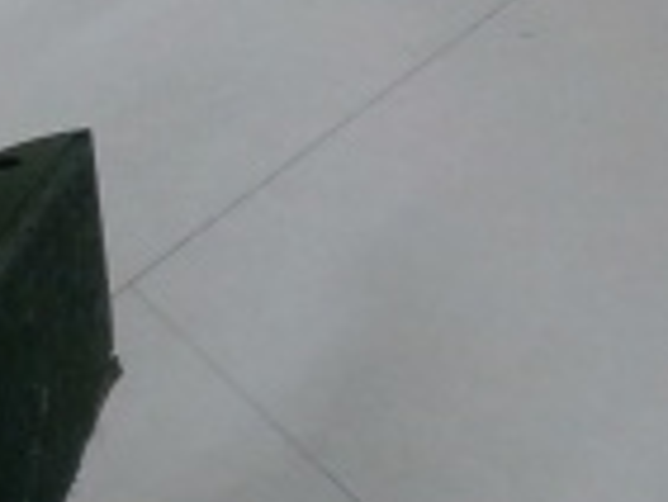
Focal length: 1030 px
Find the depth of the point at 405,63. [centimetres]

~19.8 cm

Depth check: which is nearer the camera, the point at 291,281 or the point at 585,21?

the point at 291,281

depth from camera for the point at 116,447
[centimetres]

~14.9 cm

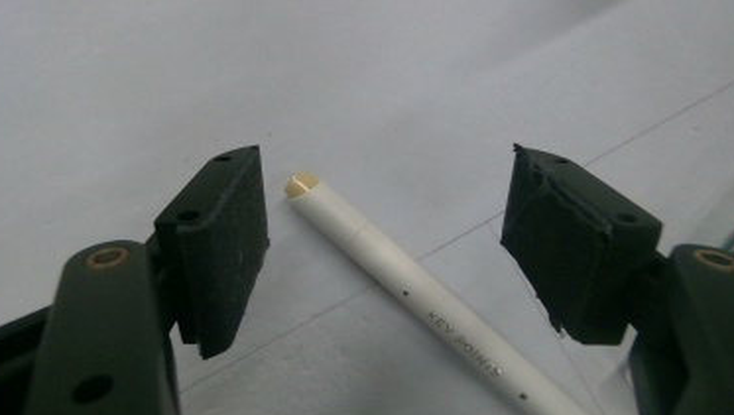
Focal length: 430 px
Find the depth of the pen near 414,297. [centimetres]

~13.3 cm

depth from camera for the point at 111,264
[centimetres]

~7.2 cm

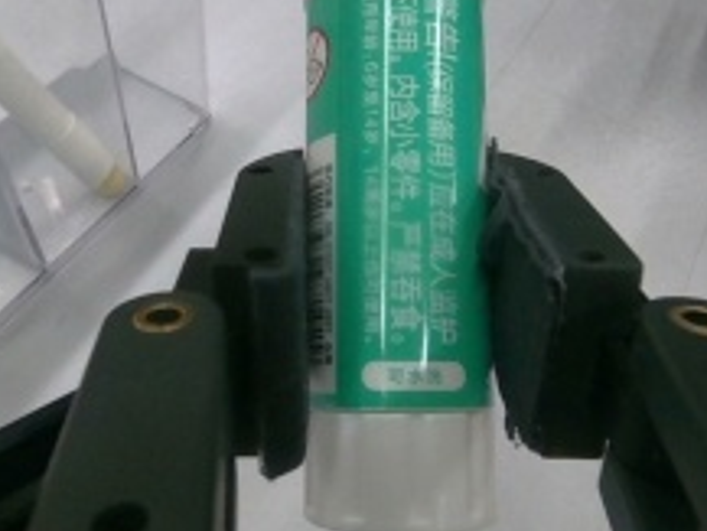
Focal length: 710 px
Find the depth of the point at 291,200. [centimetres]

~9.6 cm

depth from camera for the point at 350,125
[centimetres]

~9.5 cm

